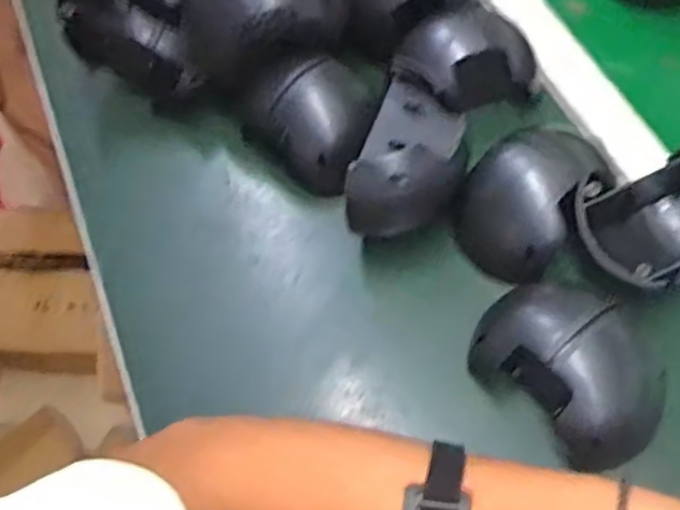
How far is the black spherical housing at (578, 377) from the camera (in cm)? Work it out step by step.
Edges: (498, 300), (650, 441)
True size ≈ 13.2 cm
Size in pixels = √((650 - 498)² + (441 - 300)²) = 207 px
Focal length ≈ 730 px
Distance from the camera = focal length · true size / size in pixels = 730 · 13.2 / 207 = 46.6 cm
